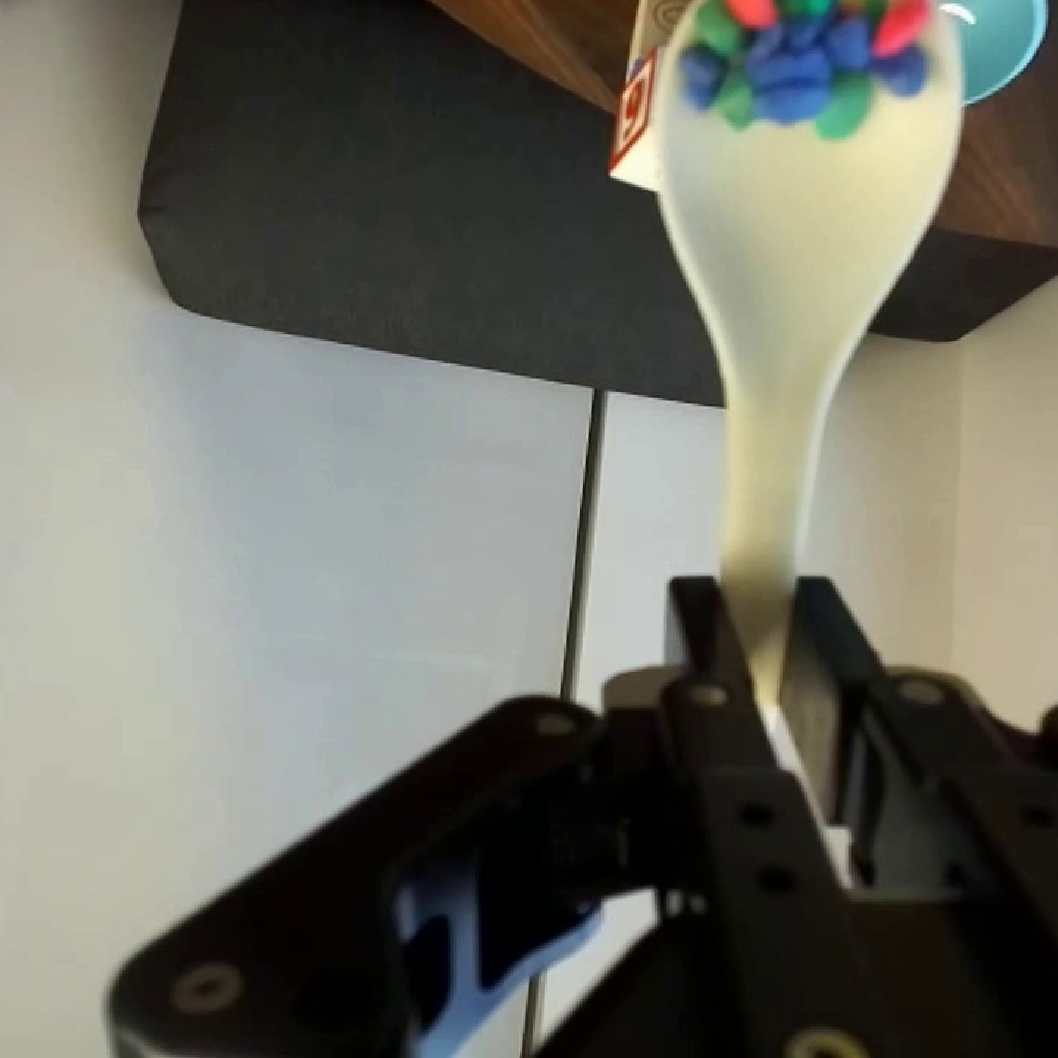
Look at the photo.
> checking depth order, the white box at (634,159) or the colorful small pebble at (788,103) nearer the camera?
The colorful small pebble.
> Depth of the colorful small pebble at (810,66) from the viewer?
14.6 centimeters.
